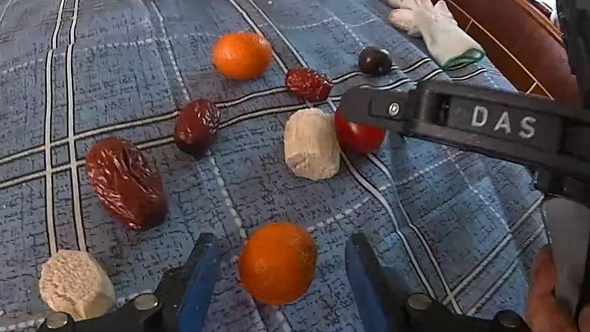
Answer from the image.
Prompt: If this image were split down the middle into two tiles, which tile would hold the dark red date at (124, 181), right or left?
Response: Left.

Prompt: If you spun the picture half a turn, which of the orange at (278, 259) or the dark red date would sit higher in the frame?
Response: The orange.

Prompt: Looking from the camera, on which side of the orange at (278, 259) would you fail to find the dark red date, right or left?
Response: Right.

